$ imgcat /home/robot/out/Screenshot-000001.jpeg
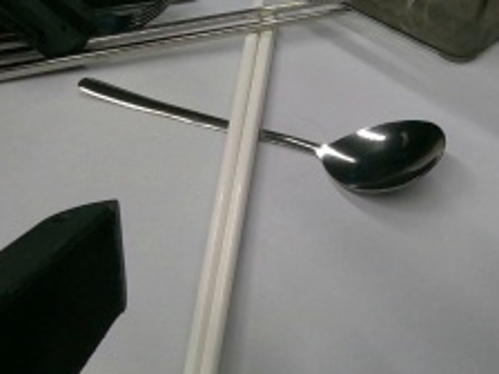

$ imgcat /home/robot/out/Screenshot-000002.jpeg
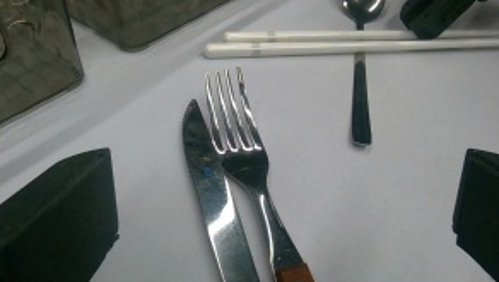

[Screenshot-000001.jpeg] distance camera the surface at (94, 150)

22cm from the camera.

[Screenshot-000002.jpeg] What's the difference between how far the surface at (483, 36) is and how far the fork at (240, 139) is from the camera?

Roughly 10cm.

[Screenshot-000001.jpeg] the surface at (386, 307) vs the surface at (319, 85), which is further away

It's the surface at (319, 85).

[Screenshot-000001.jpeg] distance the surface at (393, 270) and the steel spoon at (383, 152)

The distance is about 4cm.

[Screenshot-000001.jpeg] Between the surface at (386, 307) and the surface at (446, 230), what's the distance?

Estimated: 4cm.

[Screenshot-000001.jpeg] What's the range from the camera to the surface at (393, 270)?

About 16cm from the camera.

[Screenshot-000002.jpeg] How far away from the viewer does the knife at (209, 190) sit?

That's 16cm.

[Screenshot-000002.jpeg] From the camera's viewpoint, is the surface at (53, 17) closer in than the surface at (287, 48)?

yes

